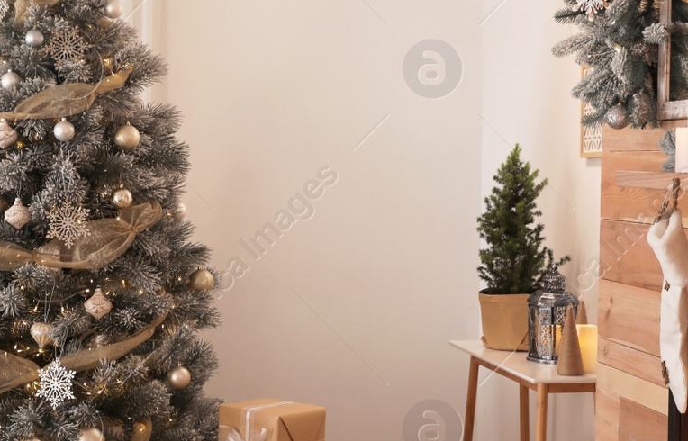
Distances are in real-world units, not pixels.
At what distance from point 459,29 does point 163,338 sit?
2.04 metres

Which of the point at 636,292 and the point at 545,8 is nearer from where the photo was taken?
the point at 636,292

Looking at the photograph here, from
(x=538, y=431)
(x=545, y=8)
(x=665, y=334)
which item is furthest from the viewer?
(x=545, y=8)

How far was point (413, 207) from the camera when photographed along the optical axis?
4.27 meters

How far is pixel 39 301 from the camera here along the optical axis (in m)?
2.83

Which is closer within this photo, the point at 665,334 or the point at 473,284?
the point at 665,334

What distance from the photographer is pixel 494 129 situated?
4226mm

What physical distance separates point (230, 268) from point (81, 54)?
1.47m

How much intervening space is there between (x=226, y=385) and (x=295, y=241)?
2.17 feet

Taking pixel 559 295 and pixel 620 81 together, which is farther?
pixel 559 295

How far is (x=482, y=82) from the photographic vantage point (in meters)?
4.33

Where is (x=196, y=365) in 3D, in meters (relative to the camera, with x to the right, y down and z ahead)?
(-0.46, 0.45, 3.09)

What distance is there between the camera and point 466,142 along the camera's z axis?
4.32 m

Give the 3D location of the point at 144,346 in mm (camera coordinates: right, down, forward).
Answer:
(-592, 373, 2947)

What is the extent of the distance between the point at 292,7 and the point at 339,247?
3.29ft

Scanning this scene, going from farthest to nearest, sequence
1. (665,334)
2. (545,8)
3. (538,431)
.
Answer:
(545,8), (538,431), (665,334)

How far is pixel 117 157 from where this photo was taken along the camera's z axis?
2.88 m

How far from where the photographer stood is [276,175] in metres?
4.16

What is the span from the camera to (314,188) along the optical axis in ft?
13.7

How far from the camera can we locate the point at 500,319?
3.30 metres

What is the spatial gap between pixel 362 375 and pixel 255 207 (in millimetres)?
839

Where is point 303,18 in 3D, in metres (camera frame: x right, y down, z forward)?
(-0.17, -0.83, 4.18)

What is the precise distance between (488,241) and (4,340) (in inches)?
63.0
